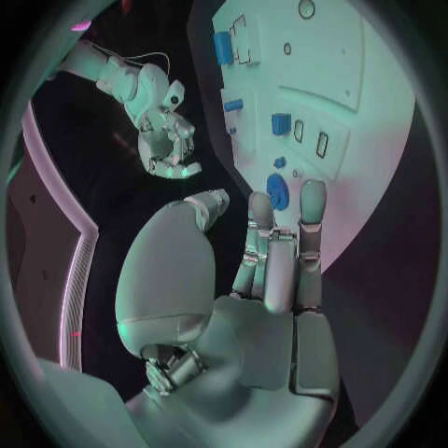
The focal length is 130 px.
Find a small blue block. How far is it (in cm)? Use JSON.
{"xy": [280, 121], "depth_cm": 12.8}
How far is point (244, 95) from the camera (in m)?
0.209
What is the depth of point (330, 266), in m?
0.154
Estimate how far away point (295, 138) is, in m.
0.142
